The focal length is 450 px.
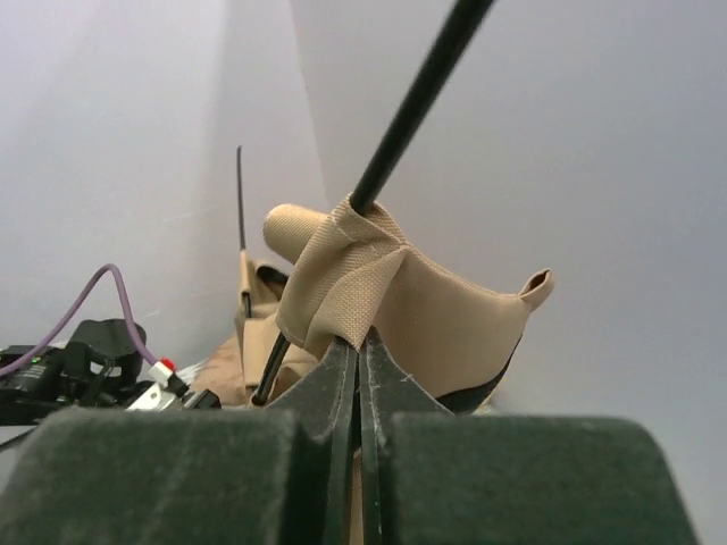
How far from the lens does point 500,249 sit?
68.4 centimetres

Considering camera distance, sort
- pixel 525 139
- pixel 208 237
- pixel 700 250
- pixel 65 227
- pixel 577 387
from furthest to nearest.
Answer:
pixel 208 237 → pixel 65 227 → pixel 577 387 → pixel 525 139 → pixel 700 250

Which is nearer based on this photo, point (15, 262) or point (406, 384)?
point (406, 384)

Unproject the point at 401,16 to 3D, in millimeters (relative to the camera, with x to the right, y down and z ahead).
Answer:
(56, -390, 661)

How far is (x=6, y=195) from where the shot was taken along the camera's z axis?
726 mm

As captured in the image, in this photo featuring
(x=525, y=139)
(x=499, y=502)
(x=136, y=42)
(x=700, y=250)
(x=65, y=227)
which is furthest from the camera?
(x=65, y=227)

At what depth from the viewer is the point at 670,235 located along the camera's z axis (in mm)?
468

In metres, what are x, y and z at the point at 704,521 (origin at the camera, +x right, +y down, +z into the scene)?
(0.446, 0.320, 0.579)

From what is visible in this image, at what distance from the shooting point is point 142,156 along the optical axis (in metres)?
0.820

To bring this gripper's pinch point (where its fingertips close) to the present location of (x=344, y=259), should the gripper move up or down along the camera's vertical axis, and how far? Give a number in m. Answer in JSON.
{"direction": "up", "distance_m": 0.024}

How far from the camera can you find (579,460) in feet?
0.106

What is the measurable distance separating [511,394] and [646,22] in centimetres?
60.0

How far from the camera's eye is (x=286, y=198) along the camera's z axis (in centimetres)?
101.9

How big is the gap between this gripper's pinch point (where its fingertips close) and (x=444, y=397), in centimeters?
5.7

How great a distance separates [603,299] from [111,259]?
2.813 ft

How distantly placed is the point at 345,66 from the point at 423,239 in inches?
13.60

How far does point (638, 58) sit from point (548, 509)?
0.527m

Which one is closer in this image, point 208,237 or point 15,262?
point 15,262

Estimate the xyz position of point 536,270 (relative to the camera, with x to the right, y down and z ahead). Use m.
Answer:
(0.249, -0.010, 0.641)

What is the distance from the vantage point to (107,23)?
27.93 inches

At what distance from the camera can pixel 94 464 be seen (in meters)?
0.032

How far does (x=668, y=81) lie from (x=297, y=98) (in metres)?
0.693

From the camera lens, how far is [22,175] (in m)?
0.727

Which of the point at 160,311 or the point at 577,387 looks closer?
the point at 577,387

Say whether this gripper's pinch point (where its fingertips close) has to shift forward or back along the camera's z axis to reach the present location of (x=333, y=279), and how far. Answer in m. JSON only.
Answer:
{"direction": "back", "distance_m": 0.021}

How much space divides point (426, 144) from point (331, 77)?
0.276m

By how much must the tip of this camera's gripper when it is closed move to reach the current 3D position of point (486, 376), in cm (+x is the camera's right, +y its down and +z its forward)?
(5.5, 2.4, 4.3)
